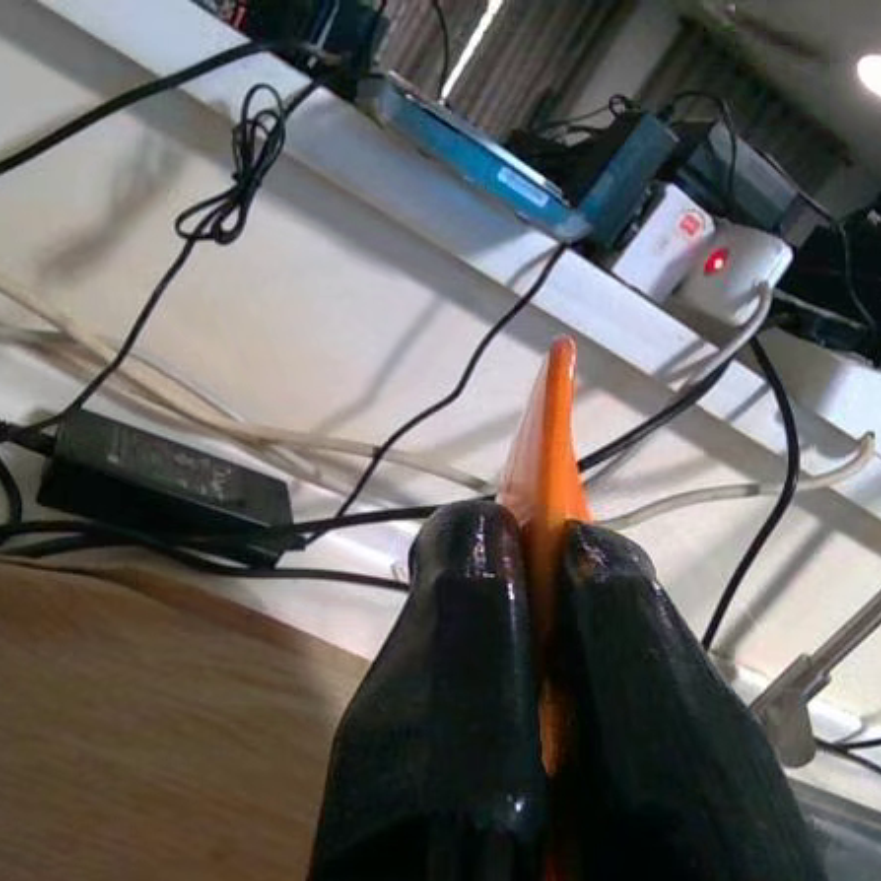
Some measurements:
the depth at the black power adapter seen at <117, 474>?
Estimated at 41.3 centimetres.
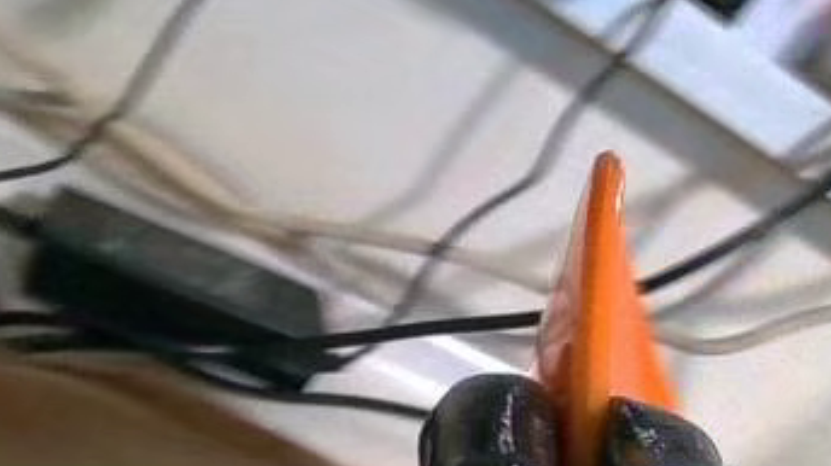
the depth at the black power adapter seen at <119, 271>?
Estimated at 41.1 centimetres.
